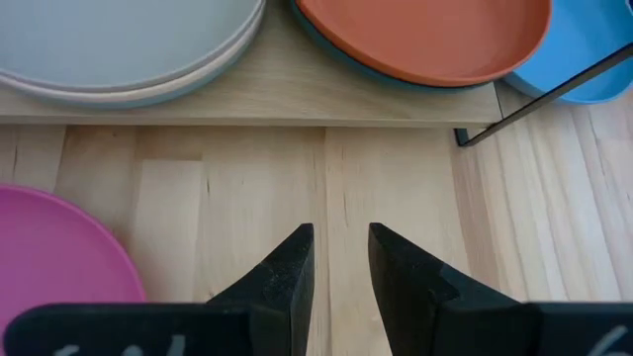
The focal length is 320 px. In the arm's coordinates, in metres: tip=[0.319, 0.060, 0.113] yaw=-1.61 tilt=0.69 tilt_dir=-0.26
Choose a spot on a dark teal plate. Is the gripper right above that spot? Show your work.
Dark teal plate: at (326, 44)
Where the gripper would land: (298, 260)
Error right in the picture ~ 0.006 m
Error up in the picture ~ 0.122 m
Picture right, in the arm's axes = (cos(yaw), sin(yaw)) = (cos(-1.61), sin(-1.61)) = (-0.039, -0.999)
Picture up, in the arm's axes = (-sin(yaw), cos(yaw)) = (0.999, -0.039)
Move = error right * picture right + error up * picture up = 0.006 * (-0.039, -0.999) + 0.122 * (0.999, -0.039) = (0.122, -0.011) m
Goal = tip + move = (0.319, 0.060) + (0.122, -0.011) = (0.441, 0.049) m
Length of the move = sqrt(0.122**2 + (-0.011)**2) = 0.122 m
Lined up (within 0.02 m)? 0.122 >= 0.02, so no
